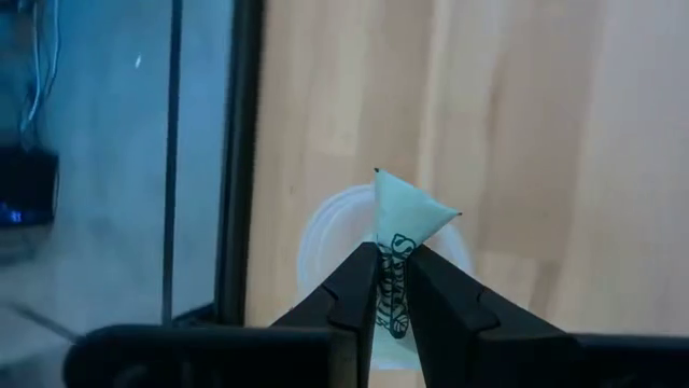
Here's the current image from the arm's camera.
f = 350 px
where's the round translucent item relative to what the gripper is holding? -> It's on the wooden surface, underneath the held packet.
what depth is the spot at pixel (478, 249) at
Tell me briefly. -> Approximately 22.7cm.
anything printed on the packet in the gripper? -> Yes, it has dark lettering running along its length, with a dark oval mark near the bottom.
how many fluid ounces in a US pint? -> 16 fluid ounces
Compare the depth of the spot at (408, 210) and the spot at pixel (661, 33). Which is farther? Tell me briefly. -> The spot at pixel (661, 33) is the more distant one.
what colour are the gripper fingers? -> The gripper fingers are black.
